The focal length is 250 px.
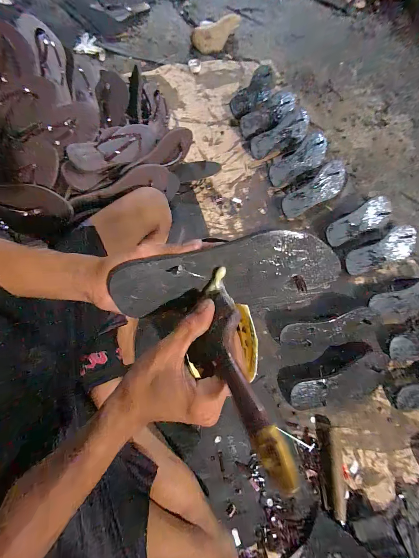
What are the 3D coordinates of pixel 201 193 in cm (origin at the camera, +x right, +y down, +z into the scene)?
(-2.4, -25.1, 74.0)

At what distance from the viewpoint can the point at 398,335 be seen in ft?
1.964

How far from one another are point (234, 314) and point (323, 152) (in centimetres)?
78.2

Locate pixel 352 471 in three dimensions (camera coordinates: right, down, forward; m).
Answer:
(0.286, 0.387, 0.504)

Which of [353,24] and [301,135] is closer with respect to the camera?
[301,135]

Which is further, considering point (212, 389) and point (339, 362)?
point (339, 362)

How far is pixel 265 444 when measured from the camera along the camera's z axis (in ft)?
0.548

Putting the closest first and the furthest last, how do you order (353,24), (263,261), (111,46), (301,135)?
(263,261), (301,135), (111,46), (353,24)

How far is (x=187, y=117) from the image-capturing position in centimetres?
83.8

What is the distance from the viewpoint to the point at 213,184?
756mm

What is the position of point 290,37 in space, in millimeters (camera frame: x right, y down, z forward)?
(368, -1100, 1144)

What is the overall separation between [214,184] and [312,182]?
0.948 feet

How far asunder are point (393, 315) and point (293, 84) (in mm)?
875

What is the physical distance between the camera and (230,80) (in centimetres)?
91.2

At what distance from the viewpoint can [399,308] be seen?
2.031 ft

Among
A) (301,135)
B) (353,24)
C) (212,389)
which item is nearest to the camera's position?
(212,389)

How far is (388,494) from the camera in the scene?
49.5 centimetres

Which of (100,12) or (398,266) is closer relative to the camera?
(398,266)

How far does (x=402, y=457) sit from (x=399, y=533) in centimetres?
12.5

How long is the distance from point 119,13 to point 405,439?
5.291 feet

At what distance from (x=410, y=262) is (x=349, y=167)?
38.2 cm

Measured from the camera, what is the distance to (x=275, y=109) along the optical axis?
2.731 feet

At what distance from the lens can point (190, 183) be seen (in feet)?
2.418
